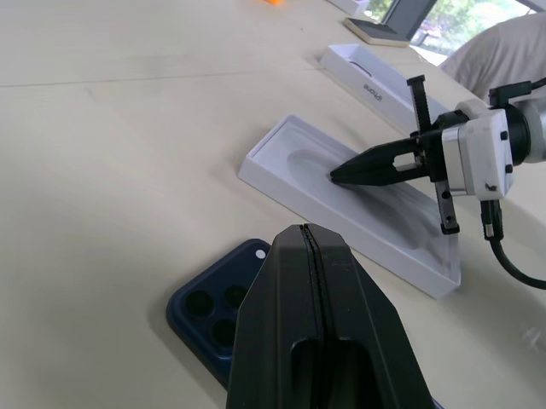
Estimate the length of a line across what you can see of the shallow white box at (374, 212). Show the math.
Actual span ≈ 17.5 cm
Edges: (260, 142), (459, 264)
Span in the image = √((459 − 260)² + (264 − 142)²) = 233 px
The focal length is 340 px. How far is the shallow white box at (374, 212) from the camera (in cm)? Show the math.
Distance = focal length × actual span / span in the image = 340 × 17.5 / 233 = 25.5 cm
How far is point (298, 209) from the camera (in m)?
0.234
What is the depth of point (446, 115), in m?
0.229
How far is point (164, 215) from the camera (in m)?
0.189
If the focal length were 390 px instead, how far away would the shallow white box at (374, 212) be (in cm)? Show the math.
Distance = focal length × actual span / span in the image = 390 × 17.5 / 233 = 29.3 cm
